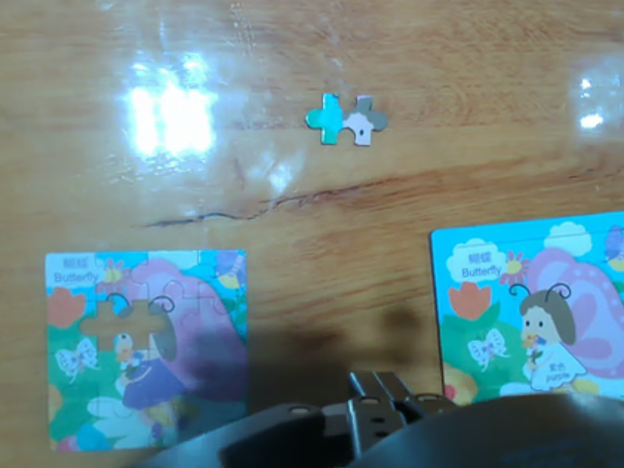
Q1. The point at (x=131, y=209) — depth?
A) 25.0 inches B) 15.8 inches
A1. B) 15.8 inches

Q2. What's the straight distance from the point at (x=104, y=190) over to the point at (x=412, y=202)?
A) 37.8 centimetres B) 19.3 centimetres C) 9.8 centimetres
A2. B) 19.3 centimetres

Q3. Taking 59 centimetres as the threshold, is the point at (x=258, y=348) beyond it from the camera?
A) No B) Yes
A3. A) No

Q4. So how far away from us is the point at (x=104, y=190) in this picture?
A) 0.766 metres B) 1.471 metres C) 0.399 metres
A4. C) 0.399 metres

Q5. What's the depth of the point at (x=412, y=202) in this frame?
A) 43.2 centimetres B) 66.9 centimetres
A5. A) 43.2 centimetres

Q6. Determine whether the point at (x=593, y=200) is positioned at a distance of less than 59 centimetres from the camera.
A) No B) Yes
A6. B) Yes

